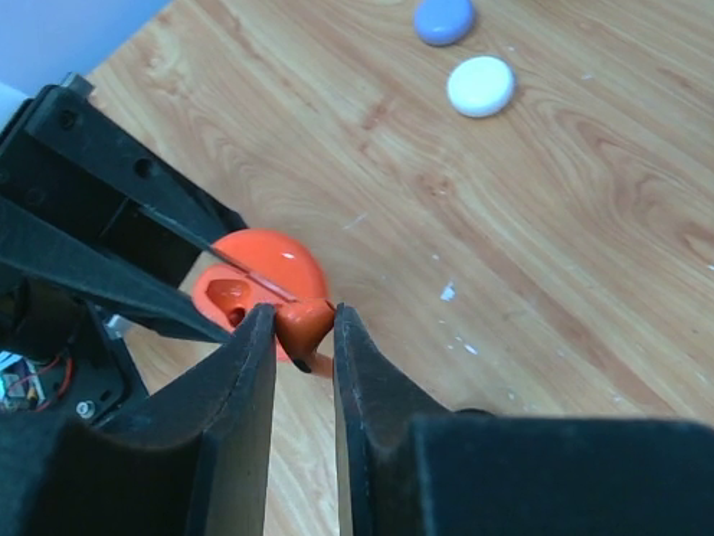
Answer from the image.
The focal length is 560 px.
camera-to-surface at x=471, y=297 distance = 38.2 cm
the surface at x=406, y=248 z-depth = 41.1 cm
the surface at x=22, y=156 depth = 20.0 cm
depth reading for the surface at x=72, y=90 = 20.4 cm
